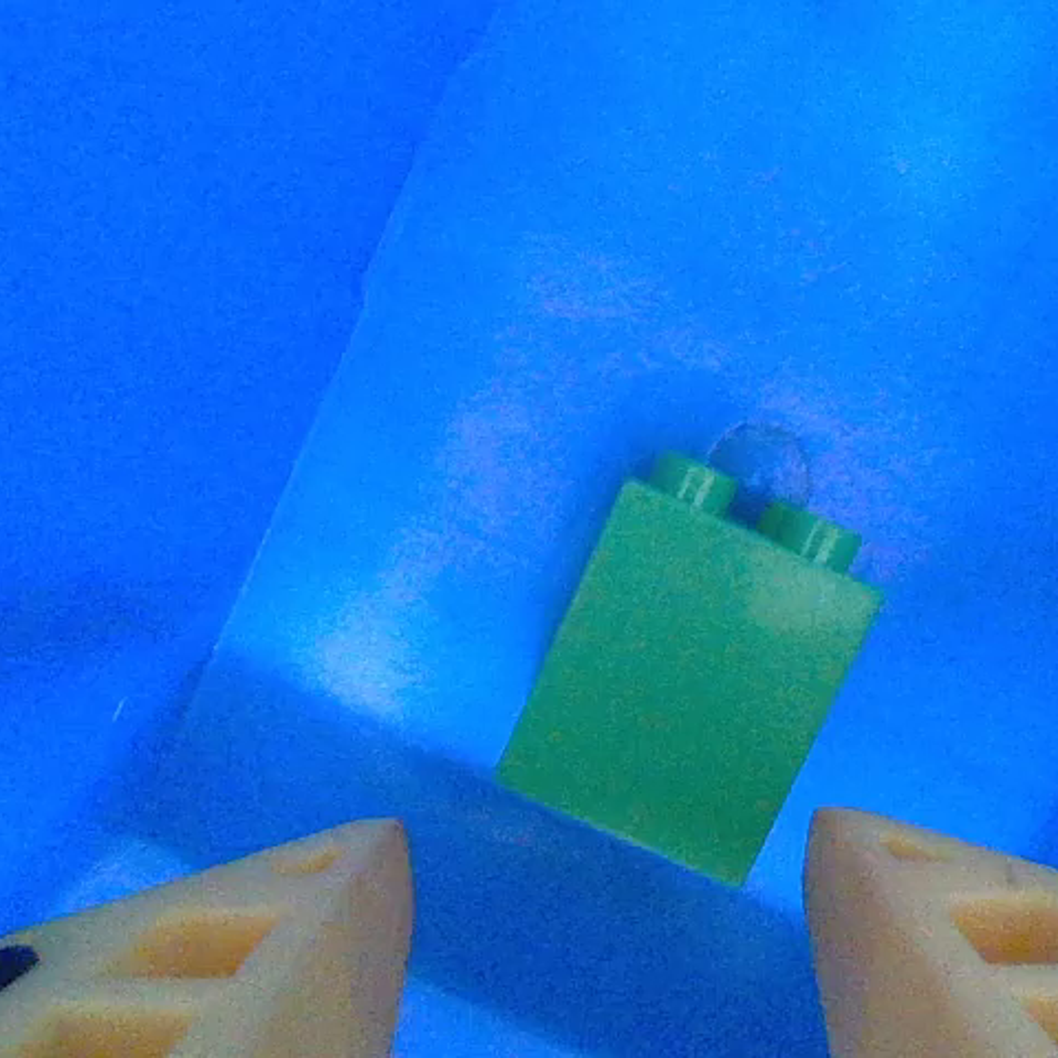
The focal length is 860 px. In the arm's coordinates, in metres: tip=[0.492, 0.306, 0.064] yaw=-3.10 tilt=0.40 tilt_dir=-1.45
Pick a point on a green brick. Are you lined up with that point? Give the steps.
Green brick: at (691, 675)
Going straight down, the gripper lands at: (612, 820)
Offset right in the image ≈ 0.010 m
Offset up in the image ≈ 0.018 m
Image right, in the arm's axes = (cos(yaw), sin(yaw)) = (cos(-3.10), sin(-3.10)) = (-0.999, -0.042)
Image up, in the arm's axes = (-sin(yaw), cos(yaw)) = (0.042, -0.999)
Move = offset right × image right + offset up × image up = 0.010 × (-0.999, -0.042) + 0.018 × (0.042, -0.999) = (-0.009, -0.018) m
New position = tip + move = (0.492, 0.306) + (-0.009, -0.018) = (0.483, 0.288) m
Distance to move = √((-0.009)² + (-0.018)²) = 0.02012 m
Lined up (within 0.02 m)? 0.02012 ≥ 0.02, so no
